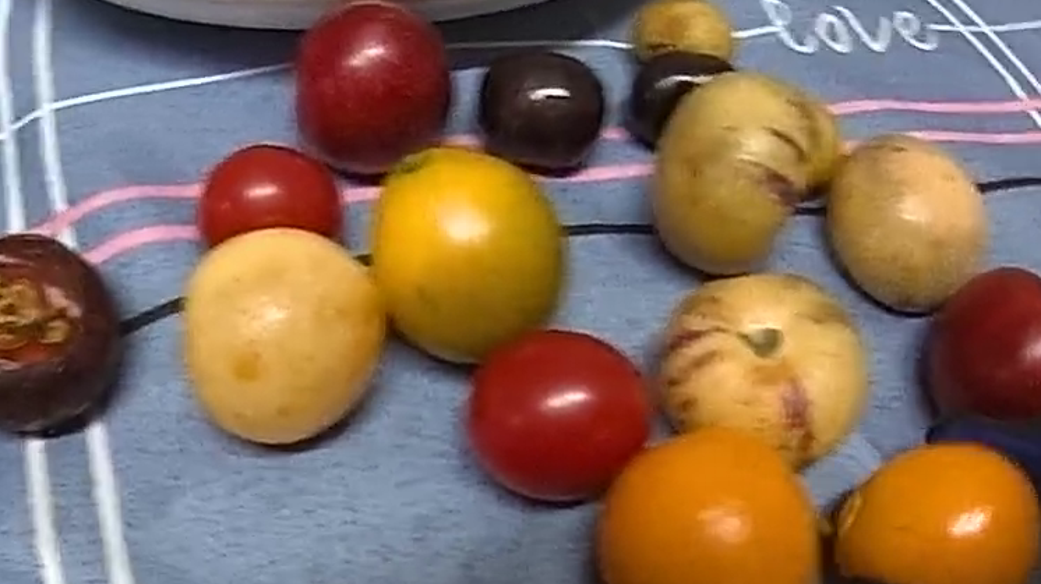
Operator: Viewing this image upside down (turned, not mirrored), which side of the pale yellow fruit at x=278, y=311 is the red tomato at x=557, y=404 on, left or right?
Robot: Left.
Operator: Trimming the picture from its left side, which would disappear sooner: the pale yellow fruit at x=278, y=311 or the red tomato at x=557, y=404?
Robot: The pale yellow fruit.
Operator: After applying np.flipud to the image, which would appear lower, the yellow tomato at x=463, y=241 or the red tomato at x=557, y=404?
Robot: The yellow tomato.
